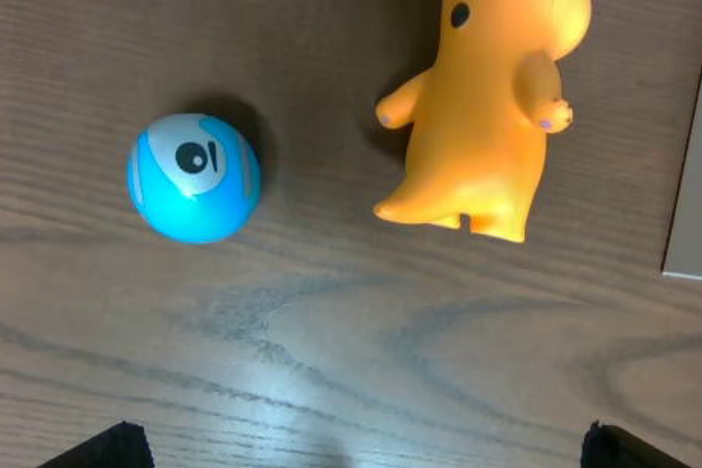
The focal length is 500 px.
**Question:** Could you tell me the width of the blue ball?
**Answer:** About 55 mm

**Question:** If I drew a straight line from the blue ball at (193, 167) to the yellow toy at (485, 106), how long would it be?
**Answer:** About 123 mm

